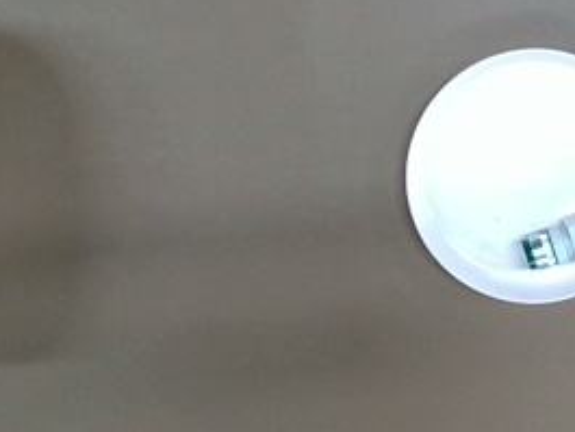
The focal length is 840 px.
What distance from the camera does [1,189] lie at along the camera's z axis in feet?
2.239

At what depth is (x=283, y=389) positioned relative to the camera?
0.663m

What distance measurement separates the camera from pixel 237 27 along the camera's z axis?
627mm

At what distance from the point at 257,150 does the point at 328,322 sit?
14.0cm

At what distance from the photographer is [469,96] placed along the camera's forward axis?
59.4 cm

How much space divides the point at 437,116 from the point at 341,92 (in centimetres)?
7.3

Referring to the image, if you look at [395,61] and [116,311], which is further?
[116,311]

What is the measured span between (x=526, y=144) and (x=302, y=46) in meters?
0.178

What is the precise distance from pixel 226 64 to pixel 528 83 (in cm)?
22.1

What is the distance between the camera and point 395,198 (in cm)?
62.3

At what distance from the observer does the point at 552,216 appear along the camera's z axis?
0.596 metres

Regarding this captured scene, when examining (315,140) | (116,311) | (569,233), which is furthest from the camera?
(116,311)

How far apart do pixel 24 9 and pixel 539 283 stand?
16.84 inches

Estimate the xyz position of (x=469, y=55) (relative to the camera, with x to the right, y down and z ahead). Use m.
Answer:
(0.132, -0.117, 0.596)

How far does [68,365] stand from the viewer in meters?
0.695

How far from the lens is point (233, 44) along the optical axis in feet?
2.065

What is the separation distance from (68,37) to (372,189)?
25.0cm

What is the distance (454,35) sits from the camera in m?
0.596

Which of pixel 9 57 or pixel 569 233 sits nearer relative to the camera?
pixel 569 233

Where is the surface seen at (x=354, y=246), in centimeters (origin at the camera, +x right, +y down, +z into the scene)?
(5.2, 2.3, 63.4)

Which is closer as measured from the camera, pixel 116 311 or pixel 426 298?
pixel 426 298

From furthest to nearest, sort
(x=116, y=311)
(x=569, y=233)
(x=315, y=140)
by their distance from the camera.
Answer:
1. (x=116, y=311)
2. (x=315, y=140)
3. (x=569, y=233)

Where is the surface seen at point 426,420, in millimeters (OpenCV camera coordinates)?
(108, 158, 644)
